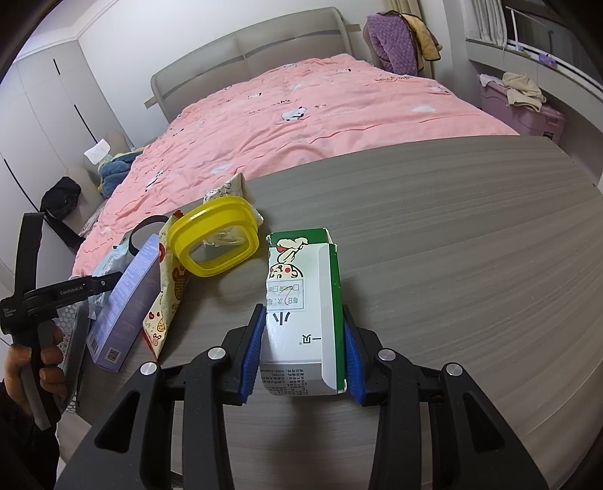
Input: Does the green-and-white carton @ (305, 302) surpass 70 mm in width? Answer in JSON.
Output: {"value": false}
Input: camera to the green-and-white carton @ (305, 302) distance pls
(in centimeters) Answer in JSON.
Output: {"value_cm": 11.1}
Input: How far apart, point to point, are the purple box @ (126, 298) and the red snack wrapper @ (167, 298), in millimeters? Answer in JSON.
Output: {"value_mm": 59}
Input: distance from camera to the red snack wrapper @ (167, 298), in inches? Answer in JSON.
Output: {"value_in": 6.2}
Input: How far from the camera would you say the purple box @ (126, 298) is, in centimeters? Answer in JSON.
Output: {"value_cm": 16.7}
